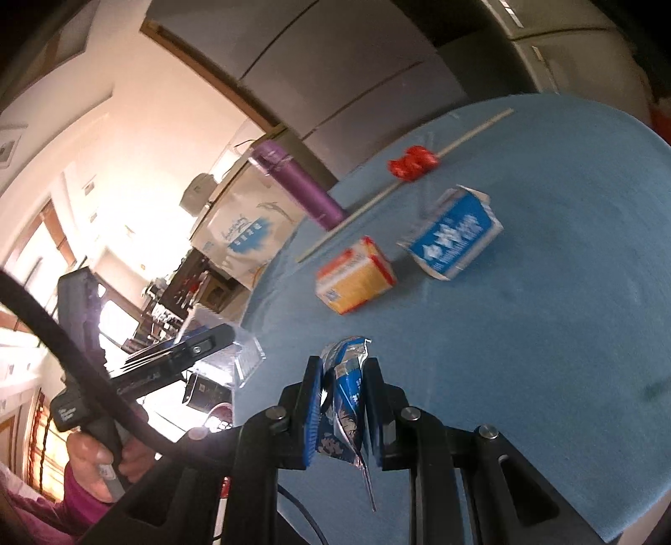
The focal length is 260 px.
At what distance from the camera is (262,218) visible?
1.29 m

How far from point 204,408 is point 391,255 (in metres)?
1.78

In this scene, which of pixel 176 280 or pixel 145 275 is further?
pixel 145 275

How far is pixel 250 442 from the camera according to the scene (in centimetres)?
6.2

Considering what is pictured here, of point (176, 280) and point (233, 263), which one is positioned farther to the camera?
point (176, 280)

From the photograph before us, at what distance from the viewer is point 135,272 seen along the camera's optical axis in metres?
4.49

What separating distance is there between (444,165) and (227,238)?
4.689ft

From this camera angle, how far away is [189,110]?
1370 millimetres

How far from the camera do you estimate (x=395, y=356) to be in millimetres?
239

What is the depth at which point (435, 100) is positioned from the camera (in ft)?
1.83

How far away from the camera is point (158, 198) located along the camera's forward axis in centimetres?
234.4

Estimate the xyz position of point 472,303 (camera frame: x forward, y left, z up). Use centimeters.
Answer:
(21.2, -12.2, -0.8)

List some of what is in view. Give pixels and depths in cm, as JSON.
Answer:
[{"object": "crumpled blue wrapper", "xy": [346, 394], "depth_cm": 10.3}]

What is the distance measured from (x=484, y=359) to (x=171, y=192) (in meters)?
3.03

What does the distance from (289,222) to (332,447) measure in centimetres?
127.0

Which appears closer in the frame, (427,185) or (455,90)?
(427,185)

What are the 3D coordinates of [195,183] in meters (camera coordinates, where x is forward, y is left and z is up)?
(1.364, 0.919, 0.717)

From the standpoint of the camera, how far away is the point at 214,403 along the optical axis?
1.56 metres
